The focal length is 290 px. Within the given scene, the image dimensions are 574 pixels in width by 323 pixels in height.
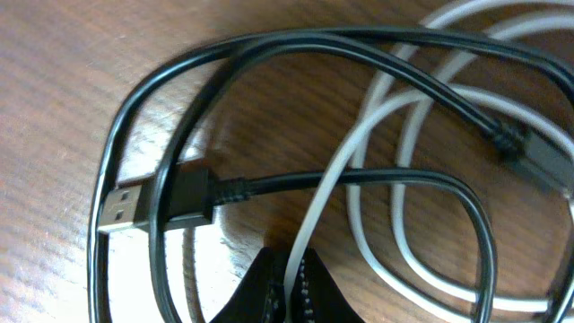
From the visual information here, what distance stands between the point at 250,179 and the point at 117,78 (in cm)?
4.6

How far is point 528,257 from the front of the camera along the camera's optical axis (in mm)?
99

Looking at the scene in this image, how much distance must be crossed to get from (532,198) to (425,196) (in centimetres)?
3.6

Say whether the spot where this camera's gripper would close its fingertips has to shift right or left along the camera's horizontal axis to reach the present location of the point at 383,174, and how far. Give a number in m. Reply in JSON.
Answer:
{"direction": "right", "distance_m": 0.028}

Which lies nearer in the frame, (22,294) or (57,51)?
(57,51)

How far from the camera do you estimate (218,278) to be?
3.85 inches

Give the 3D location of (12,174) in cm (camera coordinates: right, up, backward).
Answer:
(-8.3, -0.4, -8.7)

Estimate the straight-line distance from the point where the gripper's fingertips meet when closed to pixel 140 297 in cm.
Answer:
5.3

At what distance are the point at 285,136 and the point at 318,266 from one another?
0.122ft

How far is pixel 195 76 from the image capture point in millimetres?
80

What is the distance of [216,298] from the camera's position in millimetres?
100

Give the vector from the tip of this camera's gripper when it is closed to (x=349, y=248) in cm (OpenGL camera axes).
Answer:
(2.1, 0.5, -0.1)

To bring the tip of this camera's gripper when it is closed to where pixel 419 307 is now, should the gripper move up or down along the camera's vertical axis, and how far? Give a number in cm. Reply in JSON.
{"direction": "down", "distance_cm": 1.8}

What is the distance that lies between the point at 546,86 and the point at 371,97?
51 mm

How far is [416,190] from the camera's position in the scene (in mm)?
90

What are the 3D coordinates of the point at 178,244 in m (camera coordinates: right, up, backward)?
(-0.036, -0.027, -0.094)

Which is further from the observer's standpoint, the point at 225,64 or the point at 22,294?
the point at 22,294

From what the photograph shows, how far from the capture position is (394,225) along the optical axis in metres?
0.092

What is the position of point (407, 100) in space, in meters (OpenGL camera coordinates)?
(0.033, 0.017, -0.081)

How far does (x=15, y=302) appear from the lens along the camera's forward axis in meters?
0.100

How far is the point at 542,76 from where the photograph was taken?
82 millimetres

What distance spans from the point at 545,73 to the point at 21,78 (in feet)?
0.477

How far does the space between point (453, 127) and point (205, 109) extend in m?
0.072

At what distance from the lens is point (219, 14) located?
0.076m
